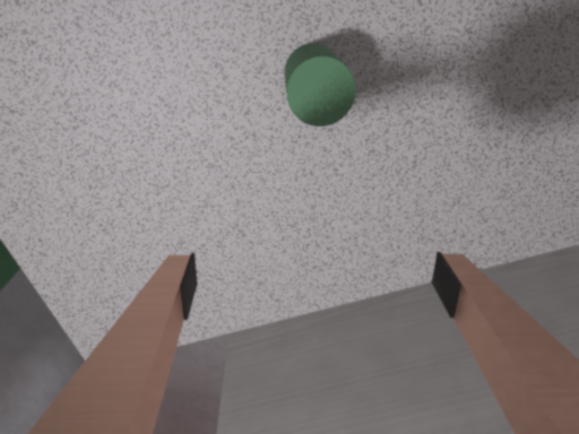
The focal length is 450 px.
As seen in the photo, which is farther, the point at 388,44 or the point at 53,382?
the point at 53,382

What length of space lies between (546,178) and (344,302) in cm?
18.9

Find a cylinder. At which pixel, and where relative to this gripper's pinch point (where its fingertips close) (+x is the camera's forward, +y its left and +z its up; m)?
[318,85], offset (0.087, -0.006, 0.090)

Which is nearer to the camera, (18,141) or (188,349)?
(18,141)

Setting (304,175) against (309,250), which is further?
(309,250)

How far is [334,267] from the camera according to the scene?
378 millimetres

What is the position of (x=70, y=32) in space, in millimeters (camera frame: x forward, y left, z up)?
(288, 140, 118)

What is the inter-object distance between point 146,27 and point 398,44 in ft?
0.538

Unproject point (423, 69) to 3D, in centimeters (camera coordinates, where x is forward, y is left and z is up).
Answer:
(30.6, -9.1, 10.0)

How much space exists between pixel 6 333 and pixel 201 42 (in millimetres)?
1330

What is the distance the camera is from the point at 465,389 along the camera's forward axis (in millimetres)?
644

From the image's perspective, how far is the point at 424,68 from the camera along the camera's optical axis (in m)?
0.306

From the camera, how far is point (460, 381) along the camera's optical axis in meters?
0.657

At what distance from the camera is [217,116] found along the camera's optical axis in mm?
316

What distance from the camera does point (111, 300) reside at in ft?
1.265

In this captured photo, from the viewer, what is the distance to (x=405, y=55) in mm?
301

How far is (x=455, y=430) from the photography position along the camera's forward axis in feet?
1.957

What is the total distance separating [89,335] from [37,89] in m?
0.215
